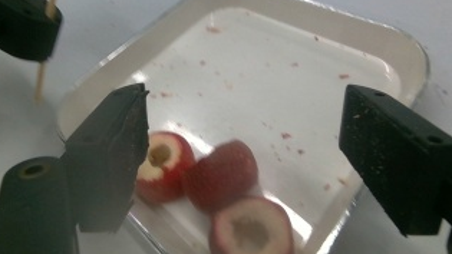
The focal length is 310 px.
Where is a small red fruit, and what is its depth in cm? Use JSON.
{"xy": [168, 160], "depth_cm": 13.3}
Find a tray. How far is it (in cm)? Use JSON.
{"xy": [247, 59], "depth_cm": 18.6}
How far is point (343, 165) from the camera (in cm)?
13.3
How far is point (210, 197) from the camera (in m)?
0.111
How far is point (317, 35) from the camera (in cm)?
18.7
